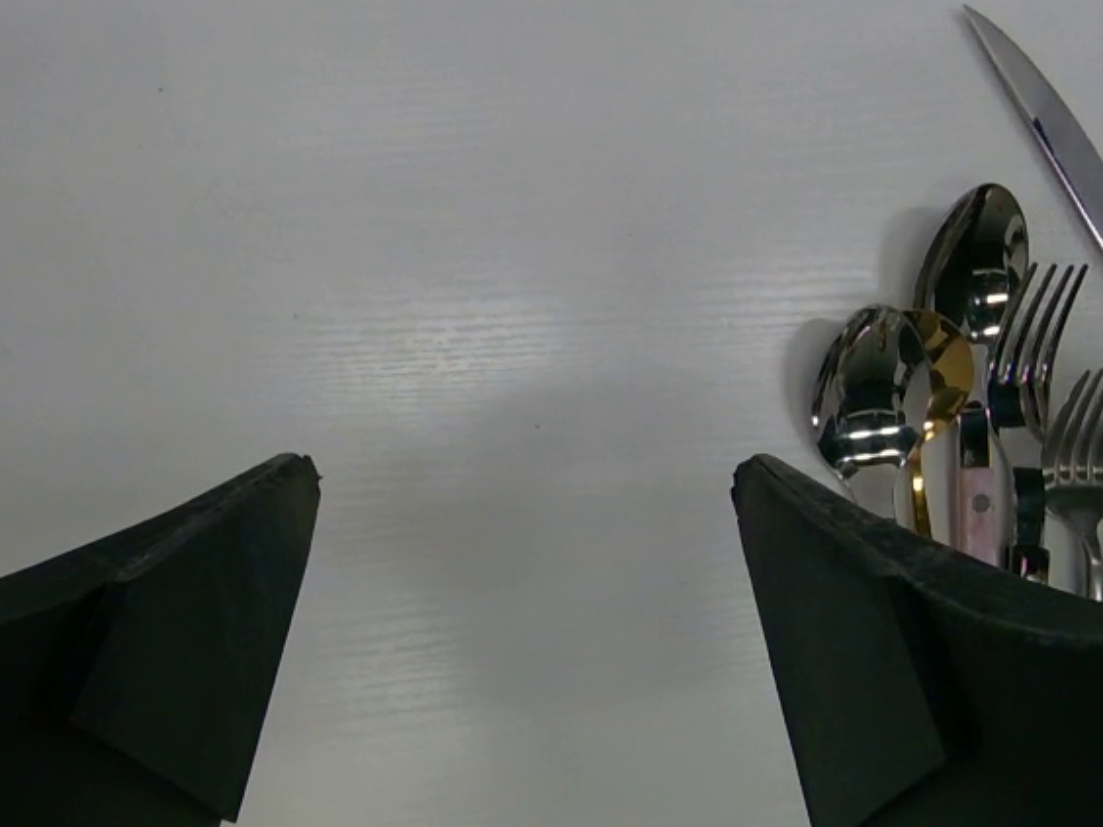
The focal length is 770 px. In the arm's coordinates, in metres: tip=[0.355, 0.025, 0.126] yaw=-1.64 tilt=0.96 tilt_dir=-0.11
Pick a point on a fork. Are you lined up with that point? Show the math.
Fork: at (1082, 435)
Spot straight below the gripper: (523, 454)
Error right in the picture ≈ 0.199 m
Error up in the picture ≈ 0.005 m
Picture right, in the arm's axes = (cos(yaw), sin(yaw)) = (cos(-1.64), sin(-1.64)) = (-0.069, -0.998)
Picture up, in the arm's axes = (-sin(yaw), cos(yaw)) = (0.998, -0.069)
Move = error right × picture right + error up × picture up = 0.199 × (-0.069, -0.998) + 0.005 × (0.998, -0.069) = (-0.009, -0.199) m
Target = tip + move = (0.355, 0.025) + (-0.009, -0.199) = (0.346, -0.174) m
Distance to move = √((-0.009)² + (-0.199)²) = 0.199 m
Lined up (within 0.02 m)? 0.199 ≥ 0.02, so no
